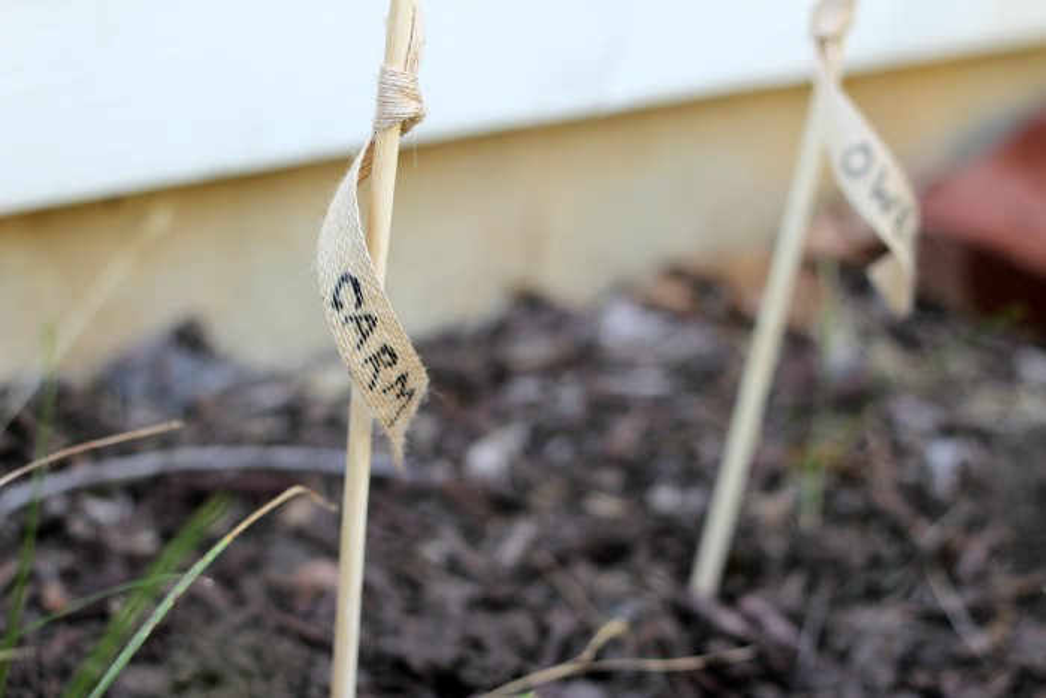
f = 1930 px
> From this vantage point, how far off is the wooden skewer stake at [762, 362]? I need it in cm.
47.8 centimetres
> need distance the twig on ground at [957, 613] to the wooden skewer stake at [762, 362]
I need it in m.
0.105 metres
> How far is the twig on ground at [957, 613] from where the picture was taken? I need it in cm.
53.0 centimetres
